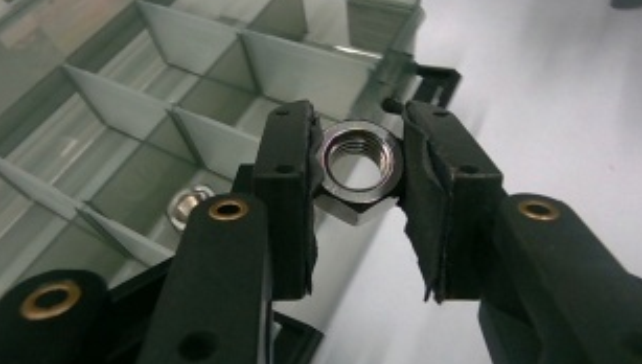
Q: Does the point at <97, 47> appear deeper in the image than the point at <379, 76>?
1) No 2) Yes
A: 2)
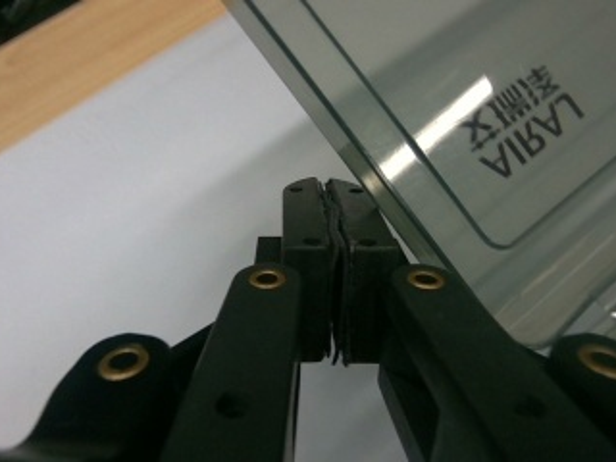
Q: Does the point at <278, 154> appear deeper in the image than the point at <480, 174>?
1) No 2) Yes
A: 2)
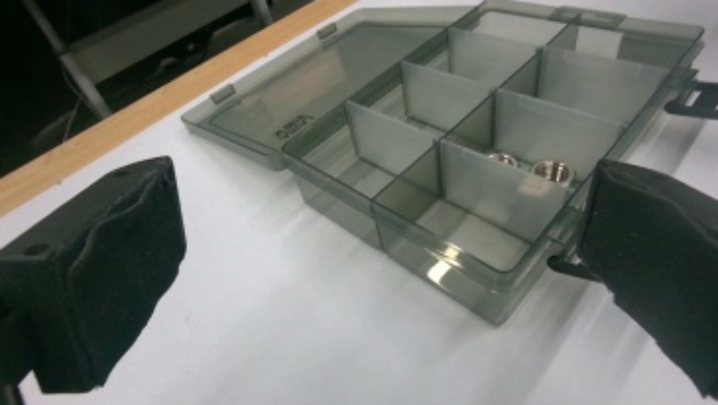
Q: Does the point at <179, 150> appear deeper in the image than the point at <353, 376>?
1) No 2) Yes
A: 2)
